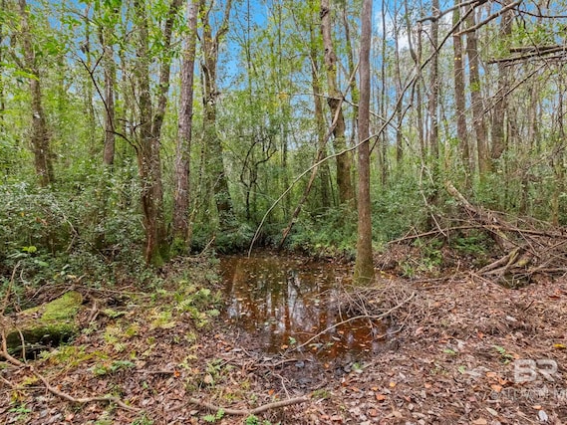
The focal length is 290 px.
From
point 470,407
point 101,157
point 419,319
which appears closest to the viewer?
point 470,407

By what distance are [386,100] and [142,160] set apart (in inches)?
565

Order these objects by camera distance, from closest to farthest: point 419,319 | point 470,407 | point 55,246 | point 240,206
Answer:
point 470,407 < point 419,319 < point 55,246 < point 240,206

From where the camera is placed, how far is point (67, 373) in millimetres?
3146

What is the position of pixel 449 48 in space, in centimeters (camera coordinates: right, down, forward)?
(648, -639, 1119)

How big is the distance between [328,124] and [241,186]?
429cm

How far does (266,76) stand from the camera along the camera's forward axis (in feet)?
40.1

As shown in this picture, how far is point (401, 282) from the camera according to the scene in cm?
565

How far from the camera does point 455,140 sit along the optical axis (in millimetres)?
6655

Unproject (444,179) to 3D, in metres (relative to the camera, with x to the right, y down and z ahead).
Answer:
(4.05, -0.82, 7.21)

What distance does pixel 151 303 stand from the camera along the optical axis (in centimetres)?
478

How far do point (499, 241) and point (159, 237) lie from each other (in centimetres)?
756

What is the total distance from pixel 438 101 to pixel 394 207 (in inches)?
139

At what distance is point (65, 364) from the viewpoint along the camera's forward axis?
130 inches

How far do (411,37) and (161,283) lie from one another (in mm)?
10824

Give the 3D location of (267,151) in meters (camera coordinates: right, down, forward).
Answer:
(-0.61, -2.39, 11.63)

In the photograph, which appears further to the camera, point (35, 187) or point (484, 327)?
point (35, 187)

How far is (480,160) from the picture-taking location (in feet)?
30.1

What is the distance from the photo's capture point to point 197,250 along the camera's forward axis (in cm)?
954

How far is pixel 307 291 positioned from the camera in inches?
256

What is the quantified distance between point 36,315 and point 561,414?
5.67 metres

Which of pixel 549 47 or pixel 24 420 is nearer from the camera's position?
pixel 24 420

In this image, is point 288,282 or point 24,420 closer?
point 24,420
